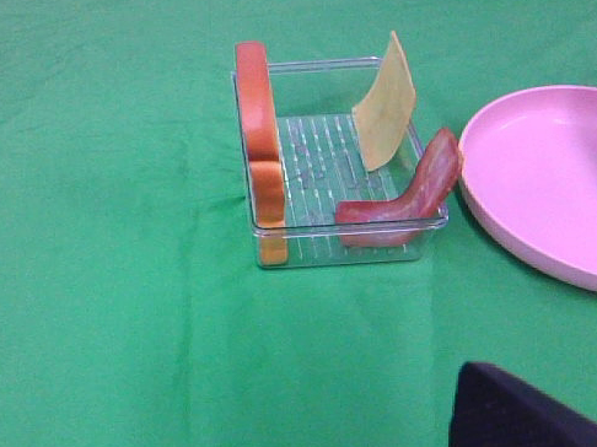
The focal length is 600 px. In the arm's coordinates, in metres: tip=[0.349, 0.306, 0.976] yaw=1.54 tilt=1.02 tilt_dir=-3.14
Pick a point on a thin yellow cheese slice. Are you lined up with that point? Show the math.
Thin yellow cheese slice: pixel (382, 113)
Going straight down, the gripper lands: below the image
Error right in the image ≈ 0.135 m
Error up in the image ≈ 0.341 m
Image right, in the arm's axes = (cos(yaw), sin(yaw)) = (cos(1.54), sin(1.54)) = (0.031, 1.000)
Image up, in the arm's axes = (-sin(yaw), cos(yaw)) = (-1.000, 0.031)
Move = error right * image right + error up * image up = 0.135 * (0.031, 1.000) + 0.341 * (-1.000, 0.031) = (-0.337, 0.146) m
Target = tip + move = (0.349, 0.306) + (-0.337, 0.146) = (0.012, 0.452) m
Length of the move = sqrt((-0.337)^2 + 0.146^2) = 0.367 m
Lined up (within 0.02 m)? 0.367 >= 0.02, so no
